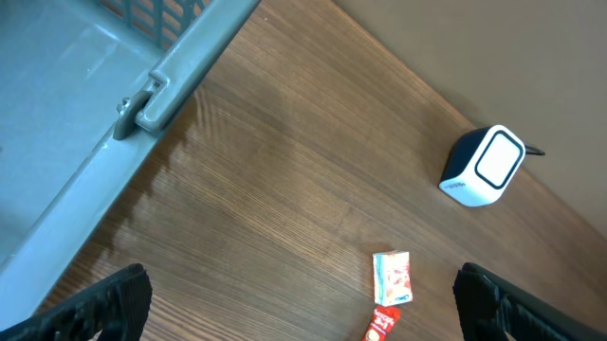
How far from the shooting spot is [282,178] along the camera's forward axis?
0.429 meters

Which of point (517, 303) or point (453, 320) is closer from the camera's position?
point (517, 303)

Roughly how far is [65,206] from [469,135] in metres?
0.556

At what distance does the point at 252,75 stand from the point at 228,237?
0.225m

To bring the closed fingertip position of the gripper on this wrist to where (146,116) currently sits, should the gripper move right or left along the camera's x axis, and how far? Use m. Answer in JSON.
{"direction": "left", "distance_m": 0.097}

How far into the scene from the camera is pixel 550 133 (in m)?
0.530

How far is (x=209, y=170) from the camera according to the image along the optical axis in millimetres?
393

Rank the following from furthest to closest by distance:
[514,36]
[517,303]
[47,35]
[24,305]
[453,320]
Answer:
[453,320] > [514,36] > [47,35] > [24,305] > [517,303]

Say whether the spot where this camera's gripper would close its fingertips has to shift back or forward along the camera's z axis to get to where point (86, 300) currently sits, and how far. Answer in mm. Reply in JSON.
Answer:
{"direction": "back", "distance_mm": 25}

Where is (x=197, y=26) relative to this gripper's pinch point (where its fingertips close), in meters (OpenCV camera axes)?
(-0.072, -0.132, 0.112)

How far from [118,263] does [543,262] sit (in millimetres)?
742

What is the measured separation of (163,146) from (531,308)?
38.8 cm

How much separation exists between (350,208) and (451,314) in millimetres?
255

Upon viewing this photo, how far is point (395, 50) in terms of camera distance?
0.535 meters

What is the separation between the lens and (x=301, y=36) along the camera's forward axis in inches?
18.66

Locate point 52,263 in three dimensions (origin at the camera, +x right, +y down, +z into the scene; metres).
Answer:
(-0.158, 0.058, 0.191)

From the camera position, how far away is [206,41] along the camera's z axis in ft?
0.680

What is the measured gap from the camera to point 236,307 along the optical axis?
1.252ft

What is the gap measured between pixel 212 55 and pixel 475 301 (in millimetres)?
201

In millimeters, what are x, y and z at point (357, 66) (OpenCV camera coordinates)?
(85, -172, 506)

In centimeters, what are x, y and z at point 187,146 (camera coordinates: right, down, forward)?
(-14.9, -3.2, 38.7)

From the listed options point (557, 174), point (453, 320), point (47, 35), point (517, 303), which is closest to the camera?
point (517, 303)

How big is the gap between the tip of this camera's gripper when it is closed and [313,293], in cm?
35.3

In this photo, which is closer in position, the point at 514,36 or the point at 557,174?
the point at 514,36

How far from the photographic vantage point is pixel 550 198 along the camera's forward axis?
64.7cm

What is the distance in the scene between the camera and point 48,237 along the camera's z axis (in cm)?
19.2

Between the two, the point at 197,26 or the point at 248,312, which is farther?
the point at 248,312
